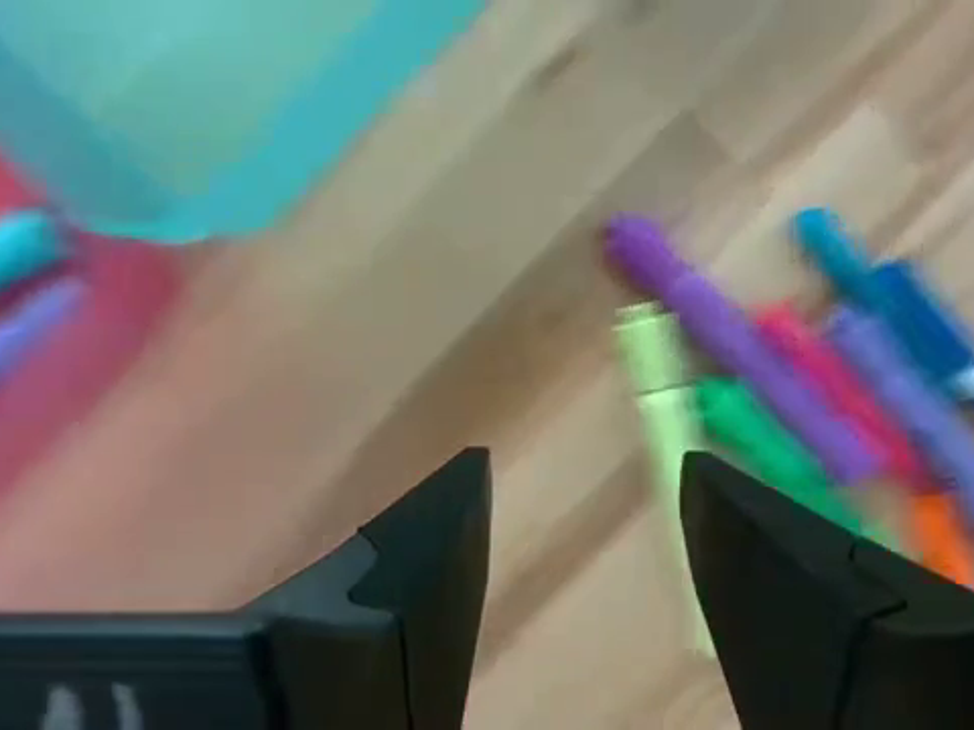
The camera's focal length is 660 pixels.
How much reach is still needed along the approach axis to get level with the purple marker located at (717, 333)? Round it.
about 11 centimeters
By how much, and which way, is the purple marker located at (717, 333) off to the side of the gripper? Round it.
5 centimeters to the right
